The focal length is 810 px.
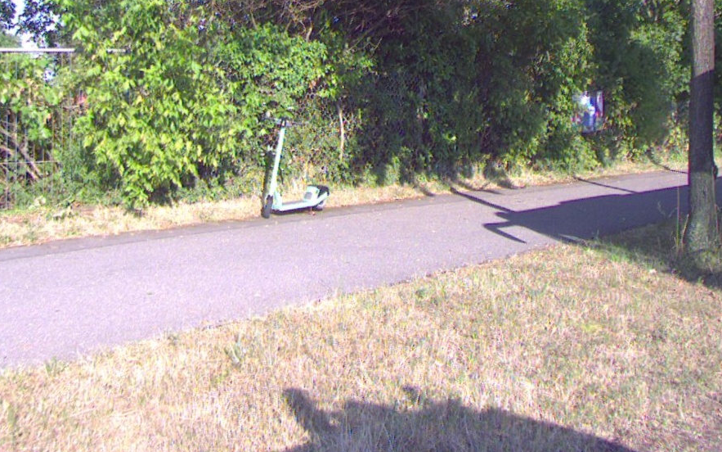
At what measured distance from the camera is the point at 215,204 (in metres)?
9.53

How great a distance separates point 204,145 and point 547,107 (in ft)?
32.8

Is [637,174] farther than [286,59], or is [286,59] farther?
[637,174]

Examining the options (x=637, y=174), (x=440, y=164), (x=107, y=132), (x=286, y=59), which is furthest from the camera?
(x=637, y=174)

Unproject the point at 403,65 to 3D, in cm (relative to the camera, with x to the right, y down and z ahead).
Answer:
(67, -247, 1308)

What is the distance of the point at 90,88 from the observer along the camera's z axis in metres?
8.30

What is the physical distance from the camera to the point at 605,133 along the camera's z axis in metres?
19.4

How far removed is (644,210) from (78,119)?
807cm

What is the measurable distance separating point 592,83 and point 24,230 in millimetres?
12988

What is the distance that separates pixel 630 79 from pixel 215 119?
1511cm

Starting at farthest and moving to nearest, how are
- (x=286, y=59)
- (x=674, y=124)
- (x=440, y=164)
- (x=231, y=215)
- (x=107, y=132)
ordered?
(x=674, y=124)
(x=440, y=164)
(x=286, y=59)
(x=231, y=215)
(x=107, y=132)

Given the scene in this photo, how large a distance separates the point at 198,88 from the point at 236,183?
1240mm

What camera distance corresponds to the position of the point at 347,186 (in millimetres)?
11940

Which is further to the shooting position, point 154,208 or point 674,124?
point 674,124

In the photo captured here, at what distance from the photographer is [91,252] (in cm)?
697

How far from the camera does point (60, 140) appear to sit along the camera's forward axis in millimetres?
9334

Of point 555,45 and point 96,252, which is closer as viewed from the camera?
point 96,252

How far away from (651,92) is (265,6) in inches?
474

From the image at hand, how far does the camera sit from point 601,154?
1851cm

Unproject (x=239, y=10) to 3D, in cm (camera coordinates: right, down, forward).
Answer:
(-173, -296, 1130)

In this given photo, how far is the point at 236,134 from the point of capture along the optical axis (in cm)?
1012

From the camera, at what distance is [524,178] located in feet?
50.5

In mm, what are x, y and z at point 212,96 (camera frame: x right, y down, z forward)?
(-1624, -1360, 8698)
